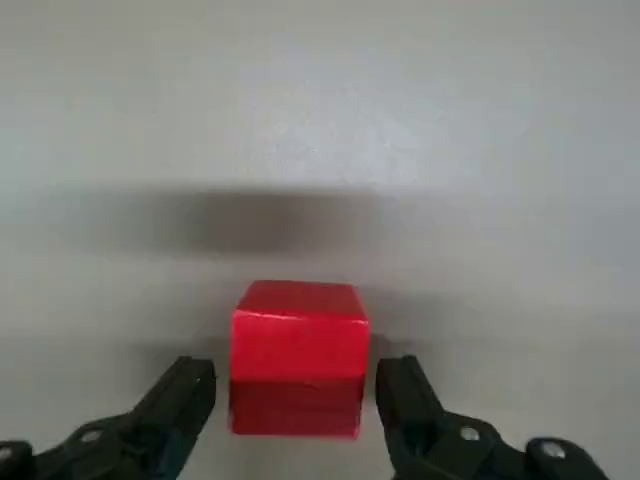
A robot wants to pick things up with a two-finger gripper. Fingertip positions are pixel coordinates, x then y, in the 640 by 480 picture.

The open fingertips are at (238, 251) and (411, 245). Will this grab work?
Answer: No

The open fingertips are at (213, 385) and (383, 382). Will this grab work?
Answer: Yes

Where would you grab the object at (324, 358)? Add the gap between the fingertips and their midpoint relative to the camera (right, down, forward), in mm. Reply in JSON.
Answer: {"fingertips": [[215, 340], [382, 346]], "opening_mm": 70, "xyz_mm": [-10, 42, 163]}

